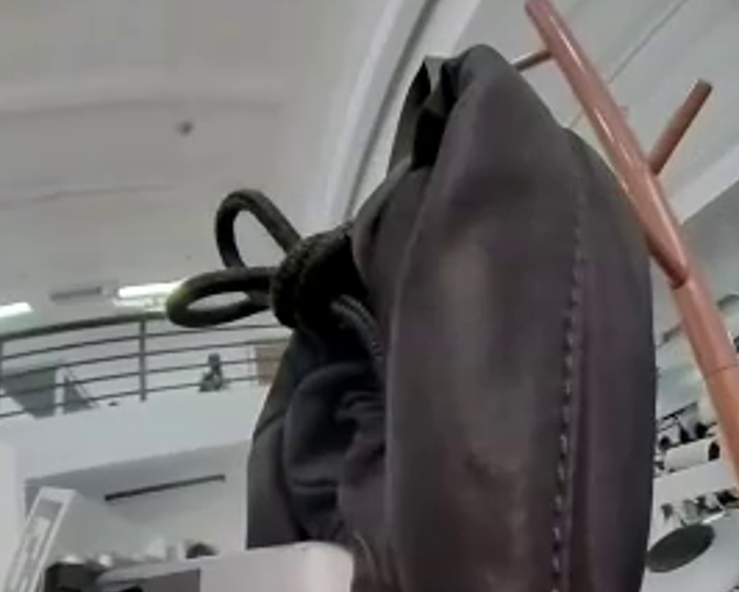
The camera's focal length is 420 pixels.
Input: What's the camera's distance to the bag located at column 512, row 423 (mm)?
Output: Roughly 68 millimetres
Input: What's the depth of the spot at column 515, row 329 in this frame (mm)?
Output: Roughly 76 millimetres
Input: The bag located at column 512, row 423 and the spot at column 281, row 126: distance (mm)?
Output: Roughly 5304 millimetres
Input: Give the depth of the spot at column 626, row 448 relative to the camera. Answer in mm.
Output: Roughly 66 millimetres
